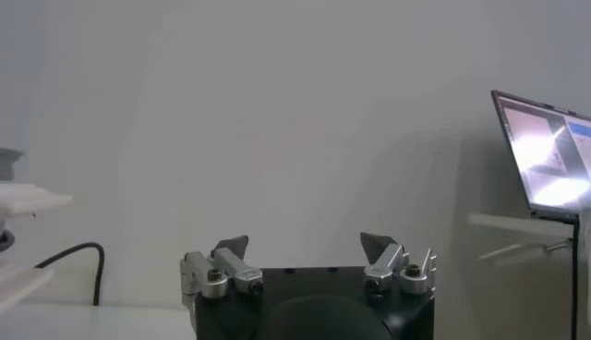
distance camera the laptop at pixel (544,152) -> Along the camera's viewing axis, the laptop at pixel (544,152) is 60.5 centimeters out.
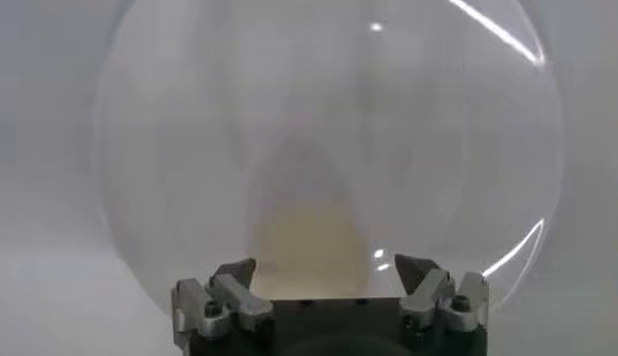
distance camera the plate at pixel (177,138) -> Along the camera's viewing axis, the plate at pixel (177,138) is 26.9 centimeters out.
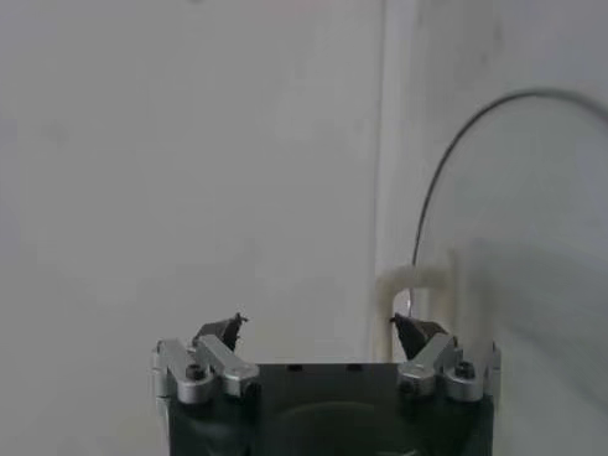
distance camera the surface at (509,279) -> Along the camera's viewing axis, the surface at (509,279) is 22.8 centimeters out.
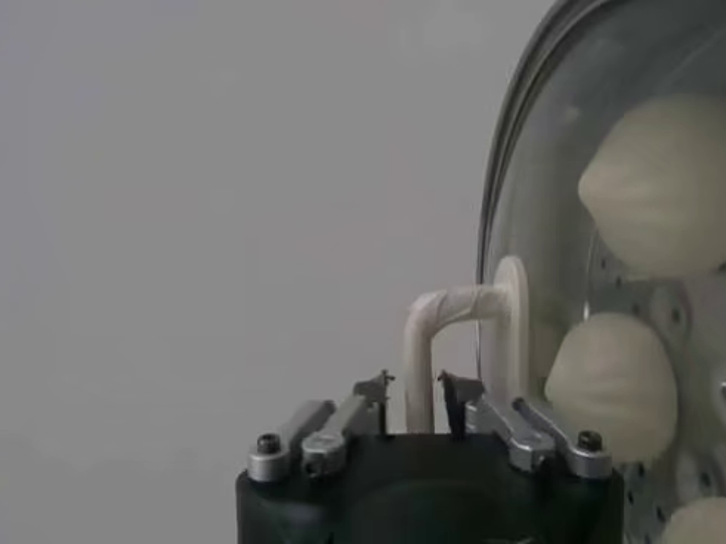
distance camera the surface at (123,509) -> Along the camera's viewing axis, the surface at (123,509) is 44.9 centimeters out.
